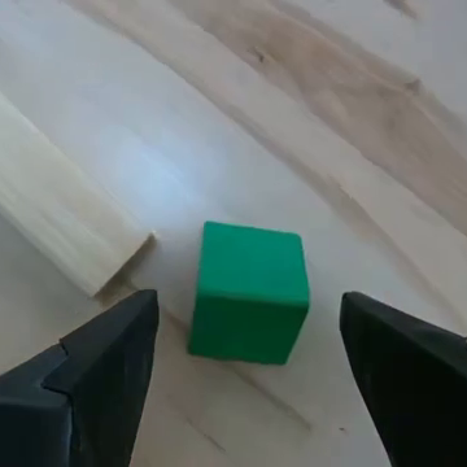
[request] To wedge a folded napkin into the gap between the long tan block at [25, 195] and the green cube at [248, 292], which side of the green cube at [248, 292] should it go against, from the camera's view: right or left?
[reply] Left
[request] Seen from the camera, in which direction would pushing the long tan block at [25, 195] sideways never bring it nearer to the green cube at [248, 292]: left or right?
[reply] Left
